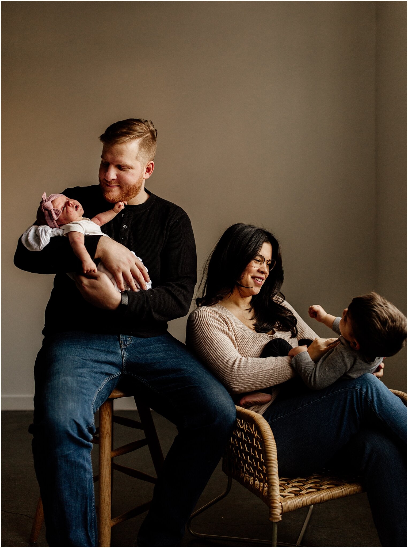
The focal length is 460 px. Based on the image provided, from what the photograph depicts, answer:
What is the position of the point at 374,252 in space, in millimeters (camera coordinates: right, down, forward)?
(1231, -153, 3283)

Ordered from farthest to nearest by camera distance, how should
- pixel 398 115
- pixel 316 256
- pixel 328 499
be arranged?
pixel 316 256 → pixel 398 115 → pixel 328 499

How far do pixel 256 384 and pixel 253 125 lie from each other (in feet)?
7.95

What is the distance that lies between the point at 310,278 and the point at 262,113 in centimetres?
128

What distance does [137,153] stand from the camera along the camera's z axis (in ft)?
5.45

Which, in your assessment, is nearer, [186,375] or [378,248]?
[186,375]

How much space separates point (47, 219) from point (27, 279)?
7.23 feet

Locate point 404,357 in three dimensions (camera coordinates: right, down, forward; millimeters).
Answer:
(1196, 499, 2715)

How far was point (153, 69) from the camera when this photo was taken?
3.47 m

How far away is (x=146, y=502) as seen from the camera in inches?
77.6

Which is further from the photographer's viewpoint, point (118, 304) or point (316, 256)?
point (316, 256)

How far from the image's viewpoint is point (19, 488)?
2.22 meters

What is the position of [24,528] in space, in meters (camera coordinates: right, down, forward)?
(-0.73, 1.04, 1.86)

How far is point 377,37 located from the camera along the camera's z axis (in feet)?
10.5

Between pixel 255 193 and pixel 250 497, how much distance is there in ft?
6.86

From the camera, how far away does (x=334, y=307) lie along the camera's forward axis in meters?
3.36

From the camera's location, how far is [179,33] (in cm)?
346

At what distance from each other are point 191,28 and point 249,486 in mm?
3248

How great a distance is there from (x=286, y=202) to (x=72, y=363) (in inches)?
93.6

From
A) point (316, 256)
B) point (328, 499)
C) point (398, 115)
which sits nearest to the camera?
point (328, 499)

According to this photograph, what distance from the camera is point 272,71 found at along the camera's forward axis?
3.38 metres

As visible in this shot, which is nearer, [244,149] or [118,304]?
[118,304]

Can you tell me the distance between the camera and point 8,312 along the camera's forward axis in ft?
11.8
